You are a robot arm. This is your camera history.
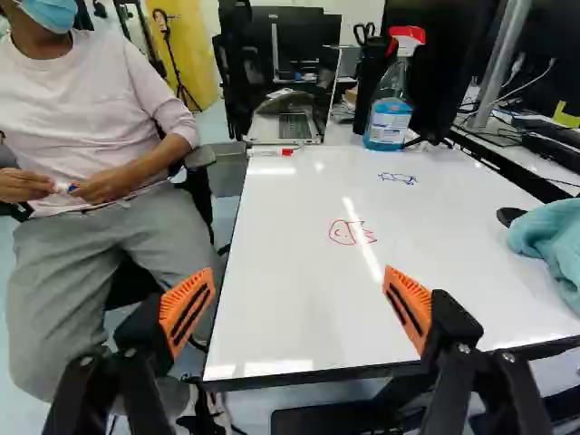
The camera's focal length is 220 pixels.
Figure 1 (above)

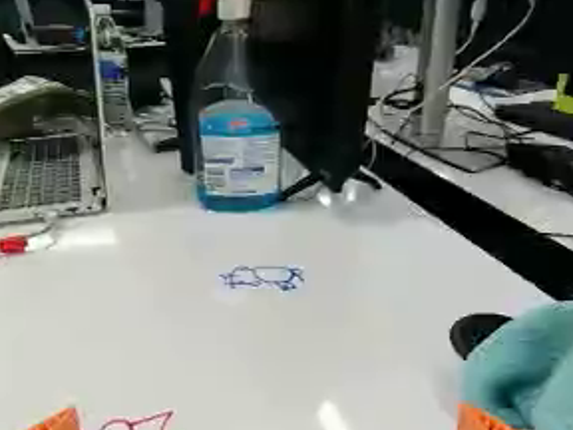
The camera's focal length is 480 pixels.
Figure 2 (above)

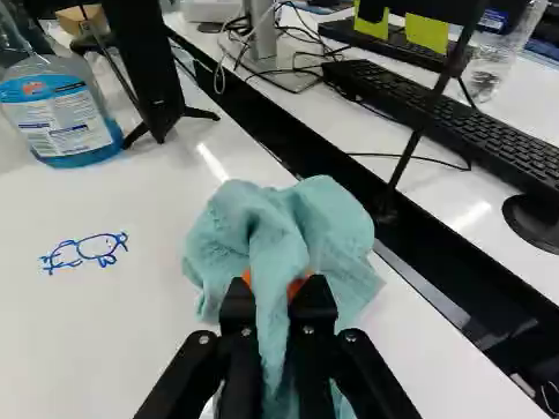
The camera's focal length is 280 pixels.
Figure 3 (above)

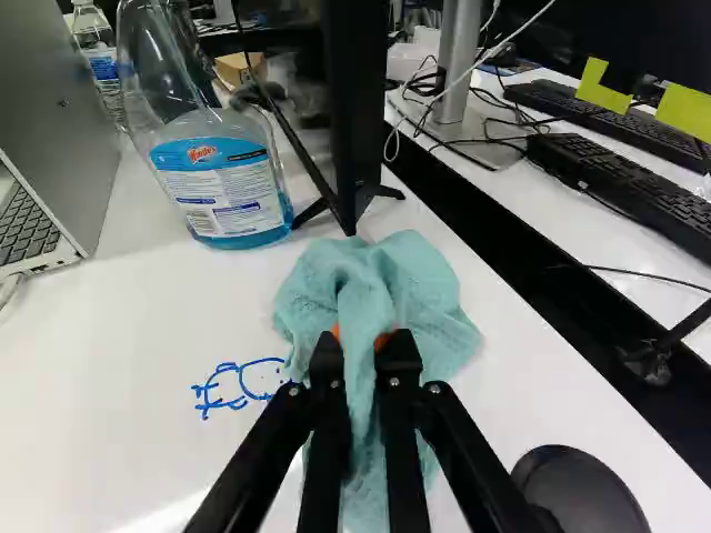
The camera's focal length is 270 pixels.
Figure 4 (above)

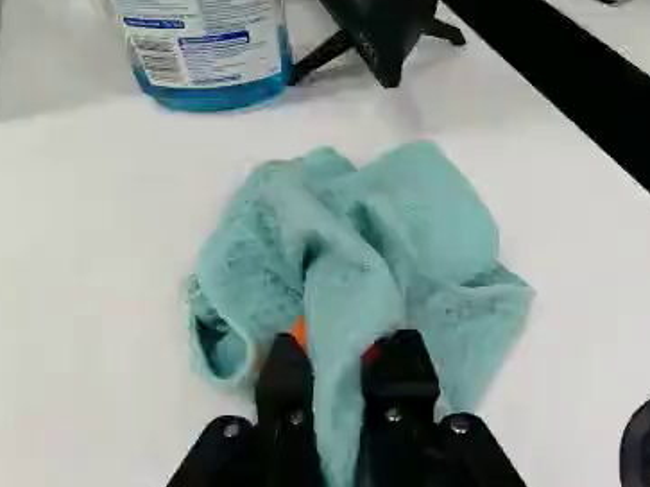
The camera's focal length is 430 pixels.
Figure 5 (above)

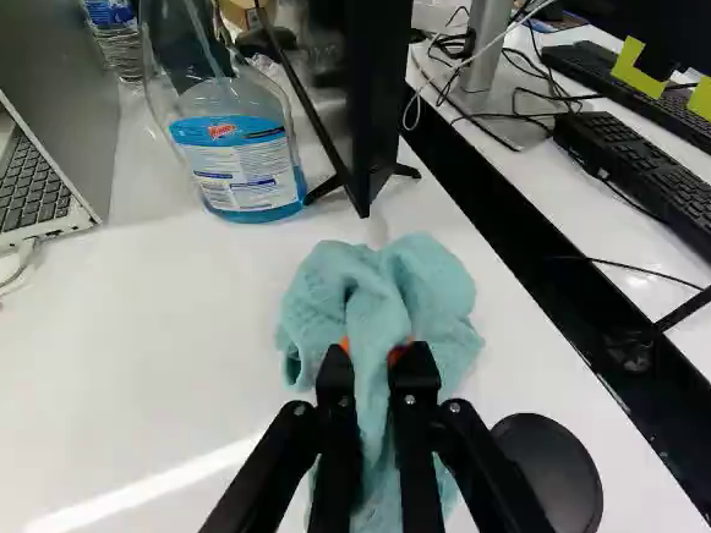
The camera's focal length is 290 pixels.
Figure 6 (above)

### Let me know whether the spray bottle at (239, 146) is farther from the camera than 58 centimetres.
nope

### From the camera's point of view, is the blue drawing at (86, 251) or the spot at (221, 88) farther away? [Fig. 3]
the spot at (221, 88)

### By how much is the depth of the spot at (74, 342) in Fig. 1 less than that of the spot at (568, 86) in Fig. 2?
28.6 centimetres

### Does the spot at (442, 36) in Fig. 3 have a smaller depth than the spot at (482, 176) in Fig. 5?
nope

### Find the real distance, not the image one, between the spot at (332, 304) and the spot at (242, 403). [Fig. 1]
77.1 centimetres

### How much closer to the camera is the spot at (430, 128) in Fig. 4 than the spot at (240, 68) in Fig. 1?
78.0 centimetres

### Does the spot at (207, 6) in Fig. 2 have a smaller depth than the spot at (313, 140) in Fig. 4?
nope

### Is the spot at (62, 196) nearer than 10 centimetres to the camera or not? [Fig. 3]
nope

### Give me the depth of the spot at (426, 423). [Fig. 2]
32.0 centimetres

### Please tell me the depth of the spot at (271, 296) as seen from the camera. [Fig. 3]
12.9 centimetres

